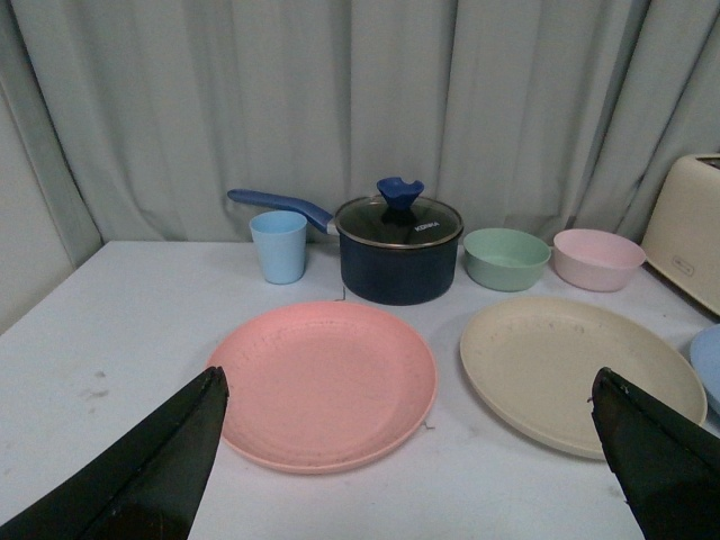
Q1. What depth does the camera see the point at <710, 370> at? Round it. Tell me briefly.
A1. About 46 centimeters from the camera.

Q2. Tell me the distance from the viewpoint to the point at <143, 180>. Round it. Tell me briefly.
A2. About 66 centimeters from the camera.

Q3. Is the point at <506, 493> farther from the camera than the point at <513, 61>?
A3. No

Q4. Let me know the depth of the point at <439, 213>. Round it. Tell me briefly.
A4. About 59 centimeters.

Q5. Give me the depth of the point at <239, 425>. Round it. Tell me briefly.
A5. Estimated at 40 centimeters.

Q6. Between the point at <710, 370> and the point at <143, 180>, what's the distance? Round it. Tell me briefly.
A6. It's about 75 centimeters.

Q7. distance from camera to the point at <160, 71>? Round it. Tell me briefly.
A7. It's about 56 centimeters away.

